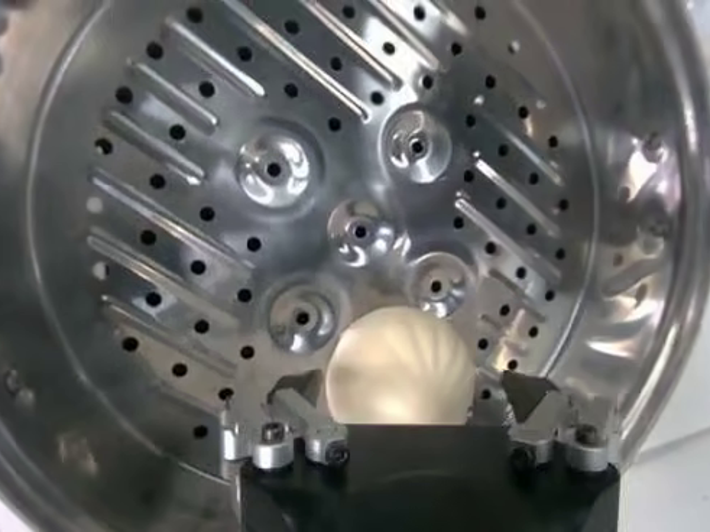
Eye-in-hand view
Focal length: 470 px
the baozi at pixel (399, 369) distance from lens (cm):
23.4
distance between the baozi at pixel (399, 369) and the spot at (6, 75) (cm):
19.3
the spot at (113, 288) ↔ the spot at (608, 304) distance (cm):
24.5
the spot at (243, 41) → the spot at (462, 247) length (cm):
14.4
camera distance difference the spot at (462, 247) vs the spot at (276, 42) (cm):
3.6
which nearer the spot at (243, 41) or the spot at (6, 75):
spot at (6, 75)
